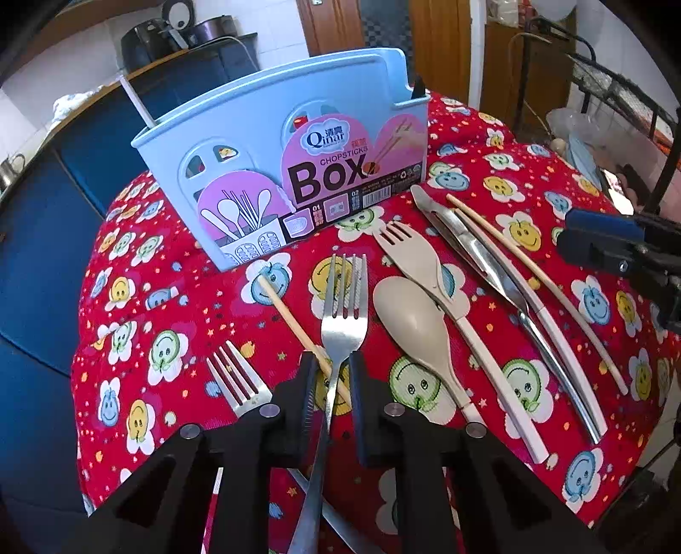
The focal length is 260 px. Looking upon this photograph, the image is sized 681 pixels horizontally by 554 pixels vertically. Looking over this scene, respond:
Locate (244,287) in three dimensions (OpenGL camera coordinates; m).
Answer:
(-0.058, 0.003, -0.162)

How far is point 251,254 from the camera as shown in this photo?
0.175 m

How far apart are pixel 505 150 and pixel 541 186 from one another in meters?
0.063

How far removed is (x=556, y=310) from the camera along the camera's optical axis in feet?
0.379

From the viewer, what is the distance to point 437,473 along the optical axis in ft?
0.165

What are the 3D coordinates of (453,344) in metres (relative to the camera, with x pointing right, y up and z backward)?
(0.060, -0.026, -0.121)

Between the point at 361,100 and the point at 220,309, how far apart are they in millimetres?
154

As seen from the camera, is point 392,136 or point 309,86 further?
point 392,136

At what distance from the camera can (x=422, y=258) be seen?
14.3 centimetres

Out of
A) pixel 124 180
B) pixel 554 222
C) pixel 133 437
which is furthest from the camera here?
pixel 124 180

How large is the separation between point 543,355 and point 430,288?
0.248 ft

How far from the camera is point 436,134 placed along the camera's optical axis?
23.3 centimetres

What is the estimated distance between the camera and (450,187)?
0.181 meters

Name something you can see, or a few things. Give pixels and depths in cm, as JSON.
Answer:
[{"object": "red smiley-flower tablecloth", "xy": [170, 298], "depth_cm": 17.0}, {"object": "matching beige plastic fork", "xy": [415, 256], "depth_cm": 14.4}, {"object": "shiny steel fork", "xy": [344, 307], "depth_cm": 14.0}, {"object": "beige plastic spoon", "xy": [411, 324], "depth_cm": 12.3}, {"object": "thin wooden chopstick", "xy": [293, 321], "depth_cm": 14.1}]

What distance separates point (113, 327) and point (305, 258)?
0.604ft

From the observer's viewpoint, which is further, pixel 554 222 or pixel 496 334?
pixel 554 222

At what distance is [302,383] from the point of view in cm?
9.5

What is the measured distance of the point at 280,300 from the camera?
5.93 inches
